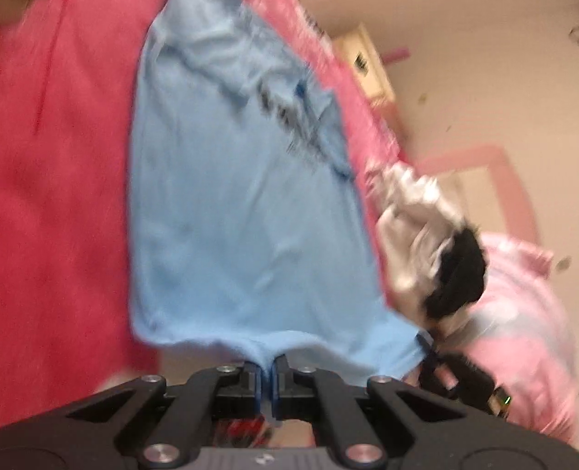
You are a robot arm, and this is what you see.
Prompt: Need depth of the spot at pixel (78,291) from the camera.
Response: 15.3 cm

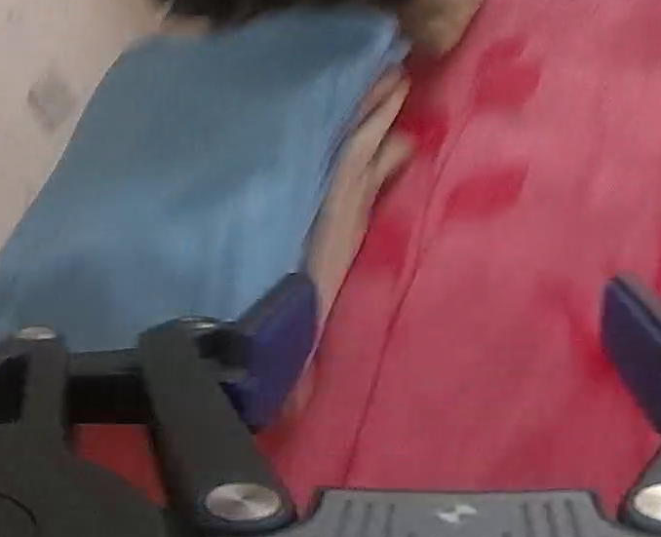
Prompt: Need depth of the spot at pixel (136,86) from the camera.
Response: 52.2 cm

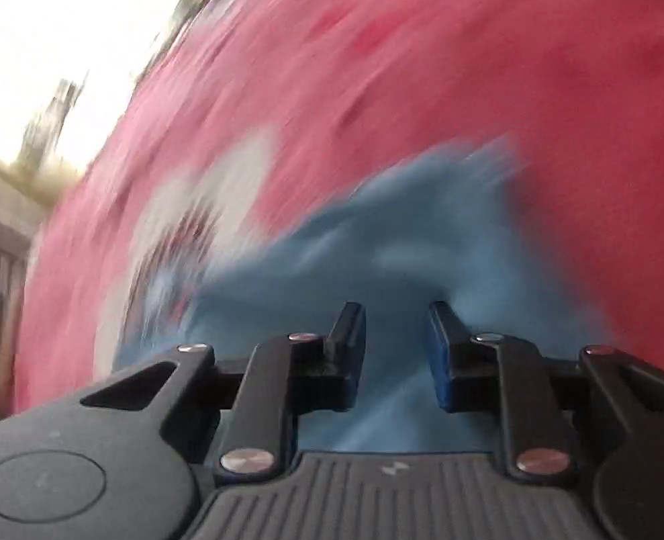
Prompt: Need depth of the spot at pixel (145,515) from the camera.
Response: 5.3 cm

